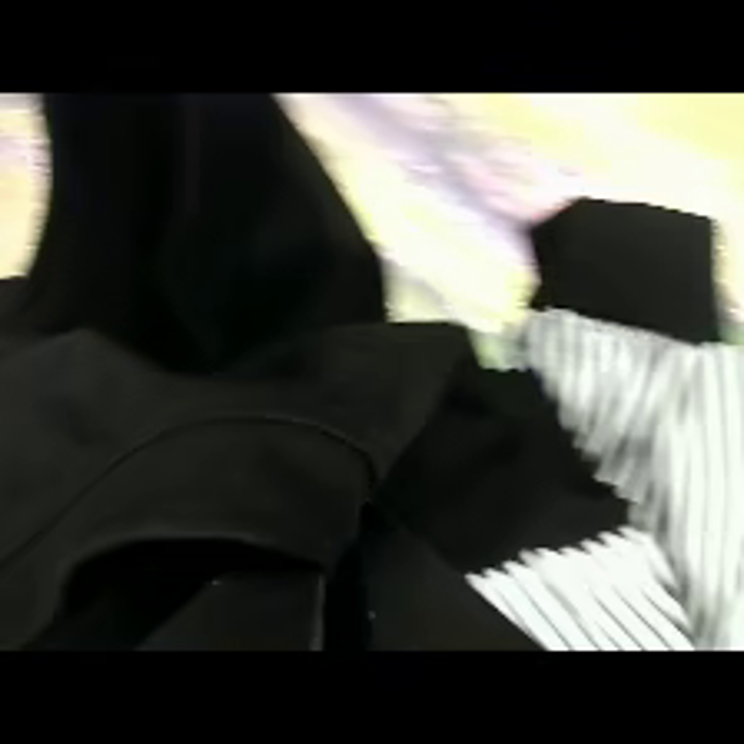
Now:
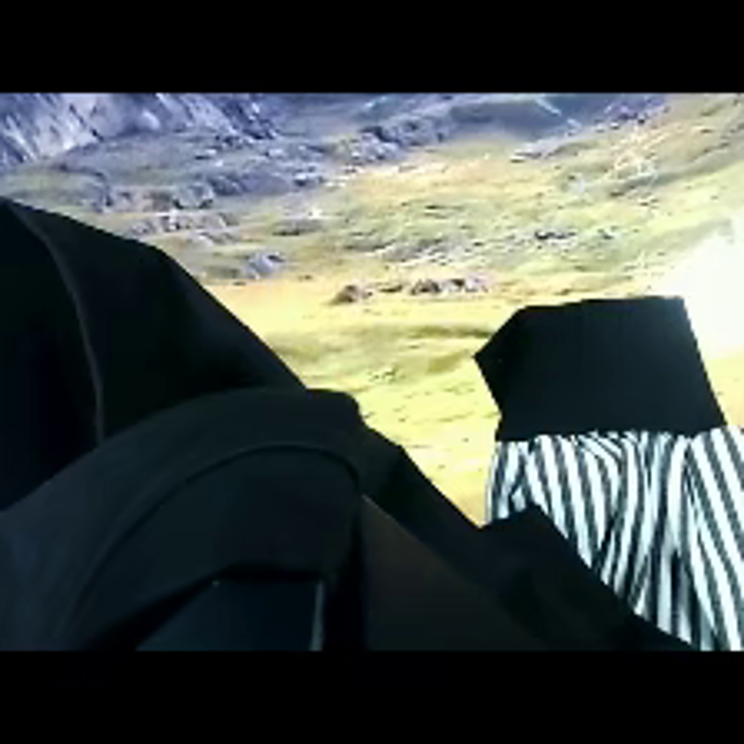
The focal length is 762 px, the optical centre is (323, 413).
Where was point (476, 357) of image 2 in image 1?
[532, 233]
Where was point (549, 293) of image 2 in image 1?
[613, 189]
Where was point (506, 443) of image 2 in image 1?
[533, 312]
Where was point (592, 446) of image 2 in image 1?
[608, 332]
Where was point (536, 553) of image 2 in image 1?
[527, 404]
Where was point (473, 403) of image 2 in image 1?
[515, 271]
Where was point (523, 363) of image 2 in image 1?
[569, 246]
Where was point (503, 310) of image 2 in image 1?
[566, 195]
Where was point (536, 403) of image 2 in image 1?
[570, 283]
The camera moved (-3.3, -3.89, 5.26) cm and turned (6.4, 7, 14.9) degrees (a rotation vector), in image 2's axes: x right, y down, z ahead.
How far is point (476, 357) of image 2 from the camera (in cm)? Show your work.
Same point in image 1: (532, 233)
Lens distortion: small
With the camera's turn undone = (532, 233) rotated by (-6.4, -7, -14.9) degrees = (392, 289)
Disparity in x = 392 - 476 = -84 px
Pixels from centre = 392 - 323 = 69 px
Depth = (focal length · move right - pixels from centre · move ahead) / disparity = (762 · (-3.3) - 69 · 5.26) / (-84) = (-2514.6 - 362.94) / (-84) = -2877.54 / (-84) = 34.3 cm
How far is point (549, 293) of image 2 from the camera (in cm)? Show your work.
Same point in image 1: (613, 189)
Lens distortion: small
With the camera's turn undone = (613, 189) rotated by (-6.4, -7, -14.9) degrees = (453, 233)
Disparity in x = 453 - 549 = -96 px
Pixels from centre = 453 - 323 = 130 px
Depth = (focal length · move right - pixels from centre · move ahead) / disparity = (762 · (-3.3) - 130 · 5.26) / (-96) = (-2514.6 - 683.8) / (-96) = -3198.4 / (-96) = 33.3 cm
